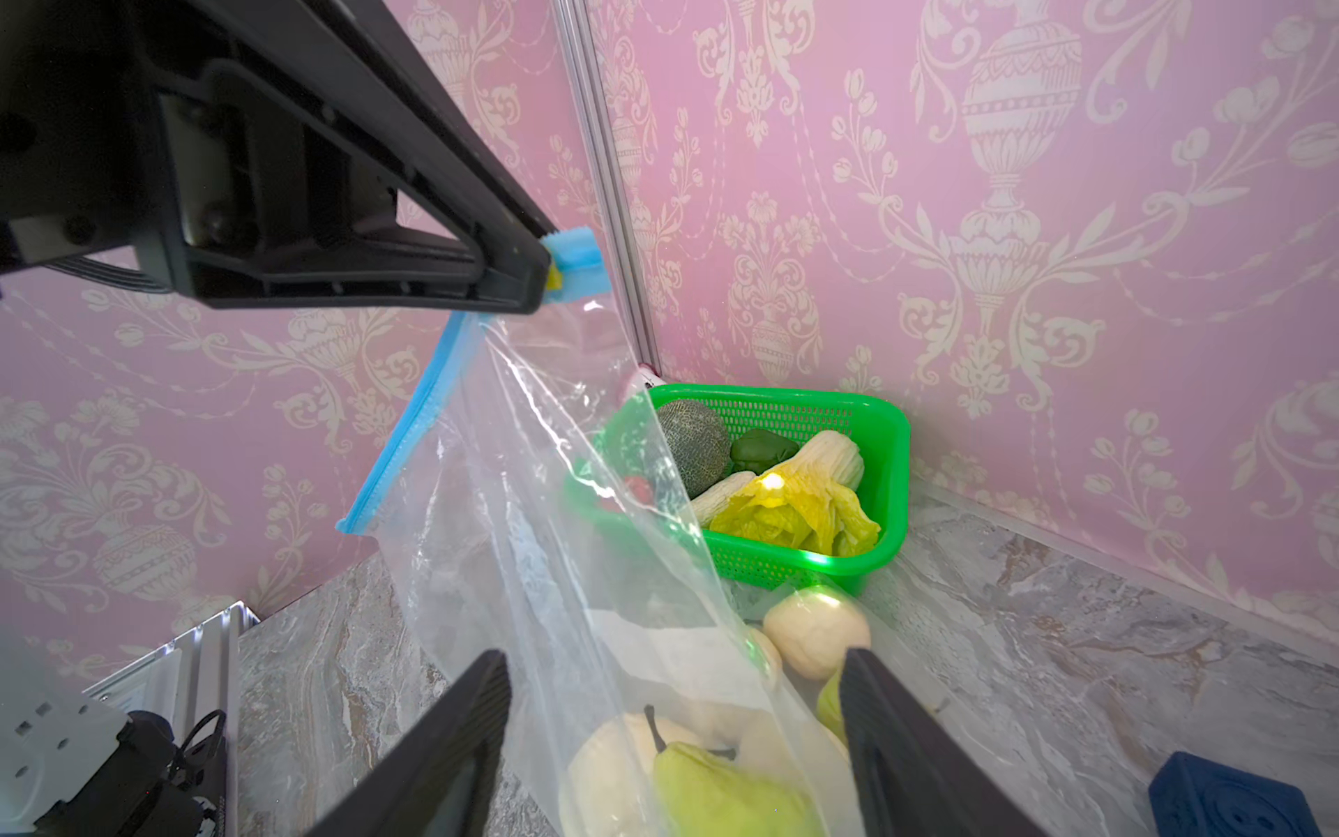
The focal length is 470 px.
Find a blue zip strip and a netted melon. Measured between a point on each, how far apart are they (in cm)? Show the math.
Blue zip strip: at (574, 248), depth ≈ 11.2 cm
Netted melon: at (690, 423), depth ≈ 57.7 cm
Gap across the image ≈ 6.9 cm
Depth gap = 57.7 − 11.2 = 46.5 cm
Straight-line distance = √(gap across the image² + depth gap²) = √(6.9² + 46.5²) = 47.0 cm
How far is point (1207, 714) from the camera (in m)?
0.350
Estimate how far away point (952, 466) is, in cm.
57.0
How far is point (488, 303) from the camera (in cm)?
11.2
